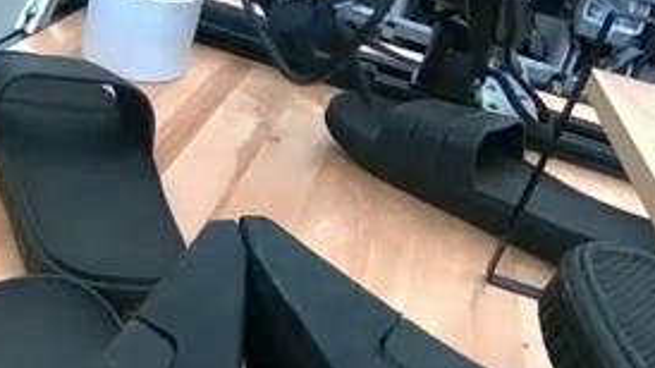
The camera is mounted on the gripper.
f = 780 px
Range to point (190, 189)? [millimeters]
Around 500 mm.

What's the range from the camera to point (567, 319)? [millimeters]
Around 180 mm.

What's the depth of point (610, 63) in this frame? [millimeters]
Around 2127 mm.

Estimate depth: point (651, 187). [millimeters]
Around 325 mm.

